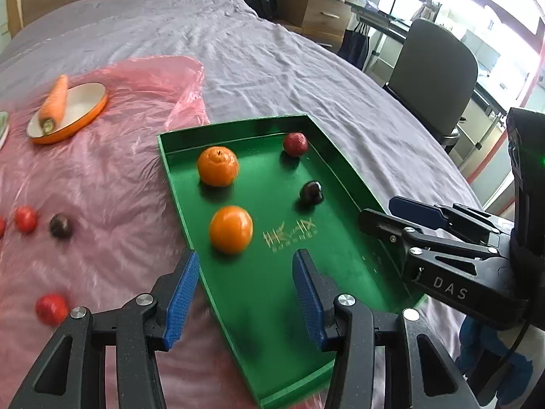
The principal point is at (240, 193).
Relative to the camera, what is the 3D location of the red apple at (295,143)? Give three values in meters along the axes x right, y down, z forward.
Answer:
0.068, -0.067, 0.291
Give three numbers, x, y, z, in meters: the position of the carrot relative to the camera, with axes x right, y down, z forward.
Answer:
-0.307, -0.135, 0.261
